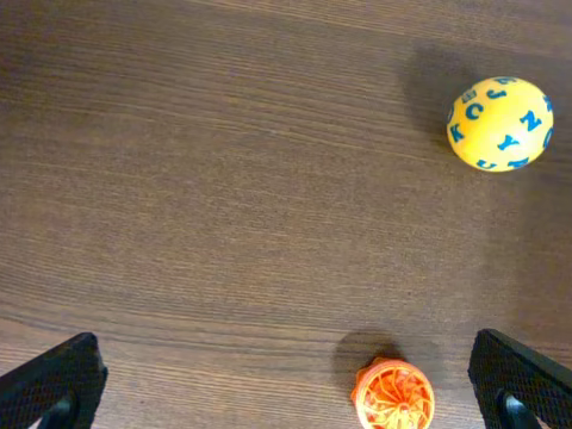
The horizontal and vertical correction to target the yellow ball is 0.134 m right and 0.018 m up.
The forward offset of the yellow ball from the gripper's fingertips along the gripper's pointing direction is 0.177 m.
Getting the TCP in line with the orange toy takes 0.067 m right and 0.143 m down.
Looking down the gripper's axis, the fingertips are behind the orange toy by 0.100 m.
